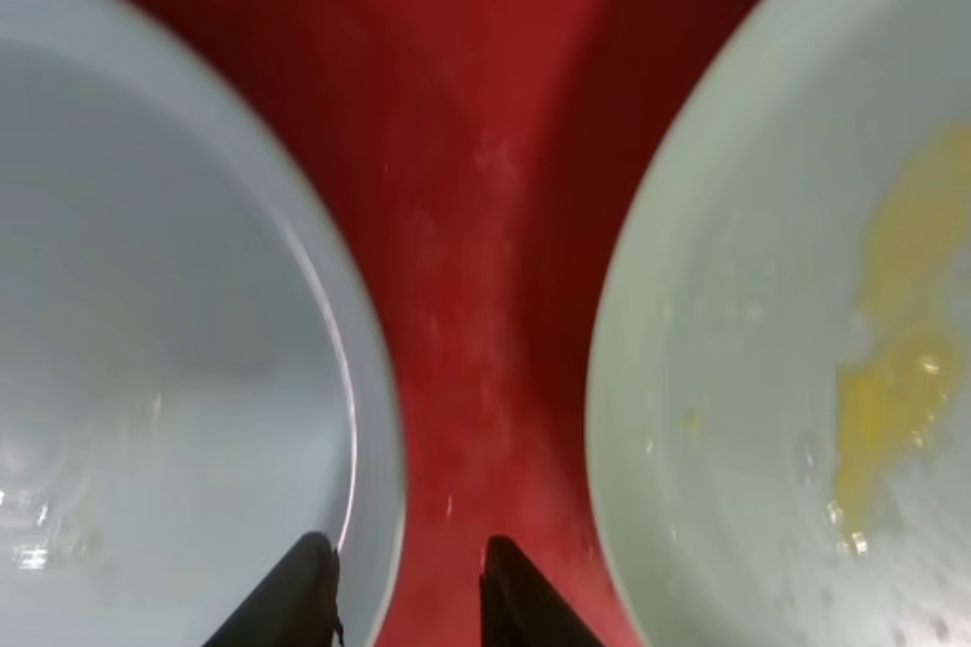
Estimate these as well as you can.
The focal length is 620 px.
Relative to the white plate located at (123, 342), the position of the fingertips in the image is lower.
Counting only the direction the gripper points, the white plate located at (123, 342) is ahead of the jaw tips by 3 cm.
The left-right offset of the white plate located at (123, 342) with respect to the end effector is 5 cm to the left.
